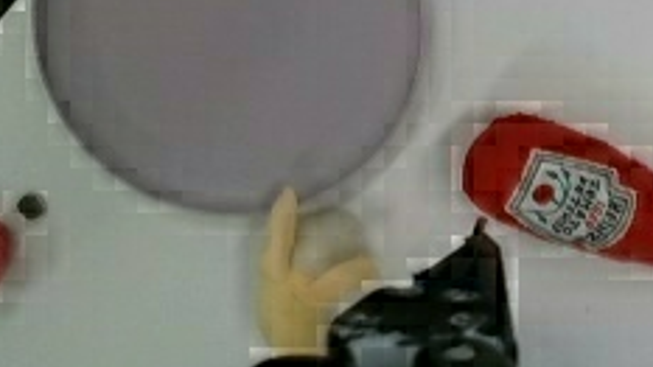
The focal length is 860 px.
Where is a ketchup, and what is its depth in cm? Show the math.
Location: (553, 183)
Endpoints: (582, 247), (619, 150)
Size in the image = √((619 - 582)² + (247 - 150)²) = 104 px
True size ≈ 6.5 cm
Distance = focal length · true size / size in the image = 860 · 6.5 / 104 = 53.8 cm
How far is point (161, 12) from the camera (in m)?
0.539
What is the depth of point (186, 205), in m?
0.552
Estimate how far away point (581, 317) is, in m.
0.558
